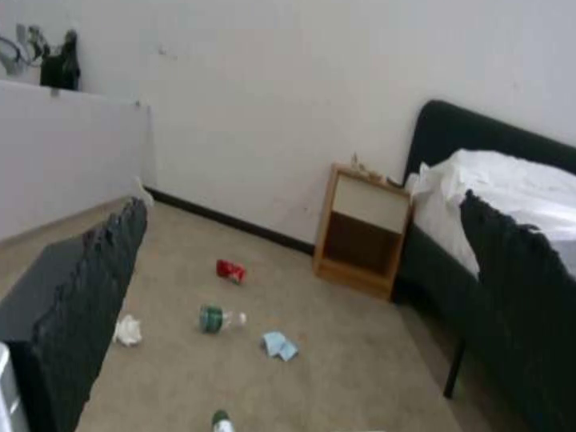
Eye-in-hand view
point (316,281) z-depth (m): 1.95
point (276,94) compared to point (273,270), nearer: point (273,270)
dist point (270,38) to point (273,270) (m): 0.98
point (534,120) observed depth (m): 2.17
